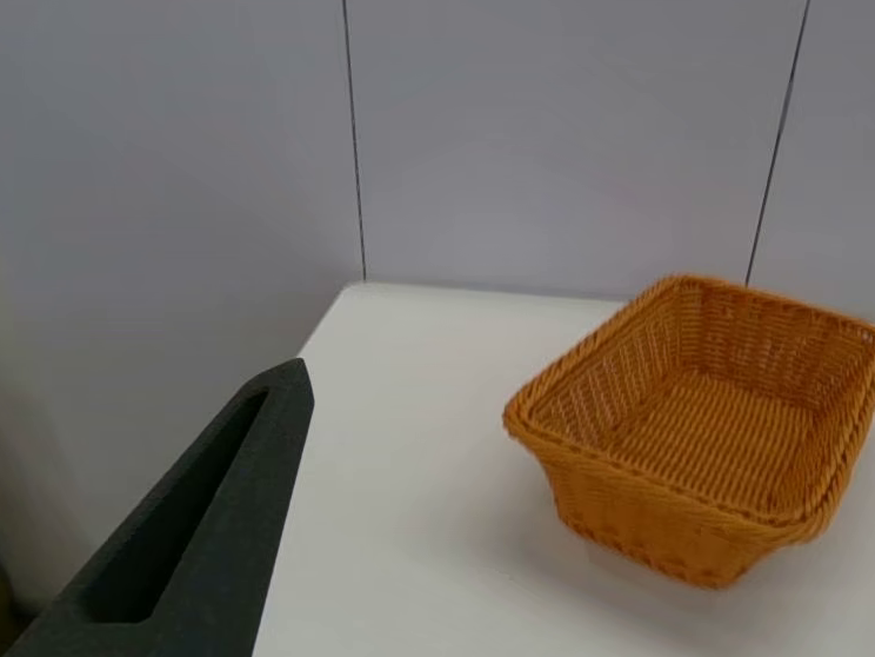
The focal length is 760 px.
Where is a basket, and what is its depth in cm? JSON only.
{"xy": [689, 424], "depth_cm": 60.1}
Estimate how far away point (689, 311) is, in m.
0.645
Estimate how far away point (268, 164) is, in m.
0.692
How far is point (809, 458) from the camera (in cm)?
52.3
